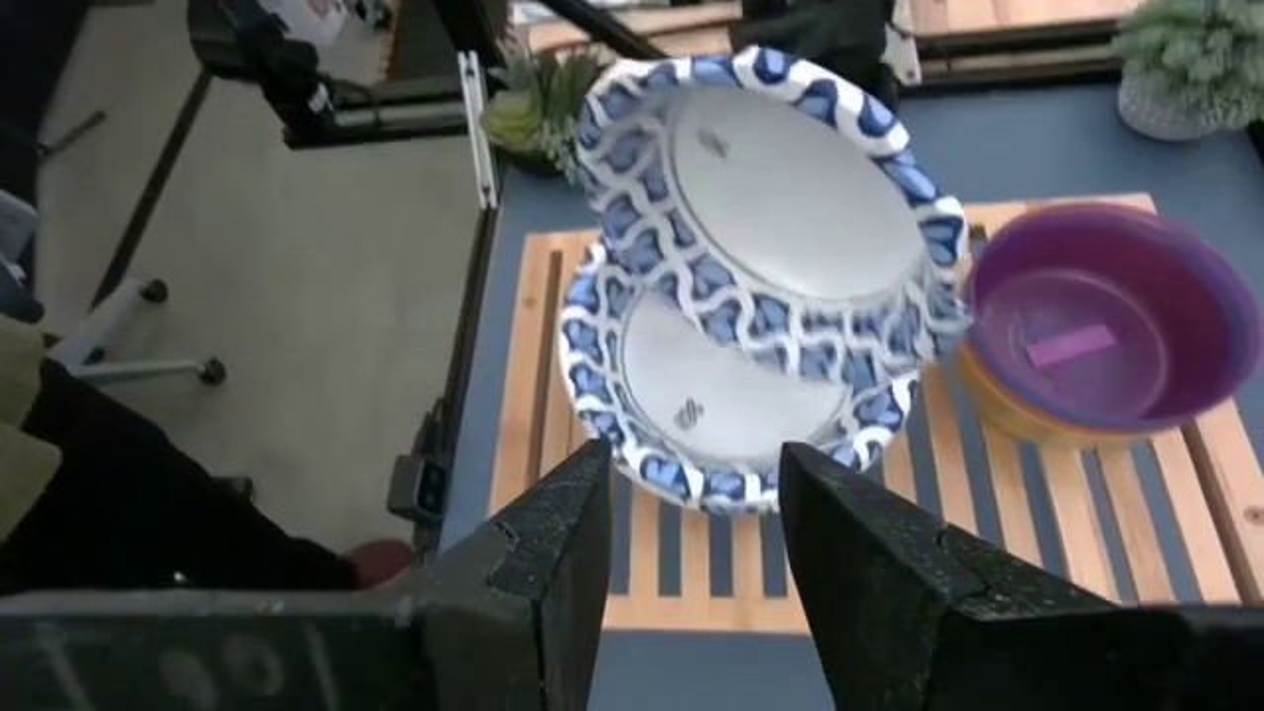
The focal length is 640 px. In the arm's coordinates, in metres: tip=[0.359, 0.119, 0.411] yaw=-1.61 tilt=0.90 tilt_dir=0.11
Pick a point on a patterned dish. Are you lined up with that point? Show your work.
Patterned dish: pixel (696, 413)
Where the gripper would land if it went straight down: (762, 667)
Gap right in the picture ≈ -0.022 m
Gap up in the picture ≈ 0.110 m
Picture right, in the arm's axes = (cos(yaw), sin(yaw)) = (cos(-1.61), sin(-1.61)) = (-0.039, -0.999)
Picture up, in the arm's axes = (-sin(yaw), cos(yaw)) = (0.999, -0.039)
Move = gap right · picture right + gap up · picture up = -0.022 · (-0.039, -0.999) + 0.110 · (0.999, -0.039) = (0.111, 0.018) m
Target = tip + move = (0.359, 0.119) + (0.111, 0.018) = (0.470, 0.137) m
Distance to move = √(0.111² + 0.018²) = 0.112 m
Lined up (within 0.02 m)? 0.112 ≥ 0.02, so no
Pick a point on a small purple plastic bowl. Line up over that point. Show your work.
Small purple plastic bowl: pixel (1116, 316)
Where the gripper would land if it went straight down: (762, 667)
Gap right in the picture ≈ 0.198 m
Gap up in the picture ≈ 0.145 m
Picture right, in the arm's axes = (cos(yaw), sin(yaw)) = (cos(-1.61), sin(-1.61)) = (-0.039, -0.999)
Picture up, in the arm's axes = (-sin(yaw), cos(yaw)) = (0.999, -0.039)
Move = gap right · picture right + gap up · picture up = 0.198 · (-0.039, -0.999) + 0.145 · (0.999, -0.039) = (0.137, -0.203) m
Target = tip + move = (0.359, 0.119) + (0.137, -0.203) = (0.496, -0.084) m
Distance to move = √(0.137² + (-0.203)²) = 0.245 m
Lined up before the move (within 0.02 m)? 0.245 ≥ 0.02, so no
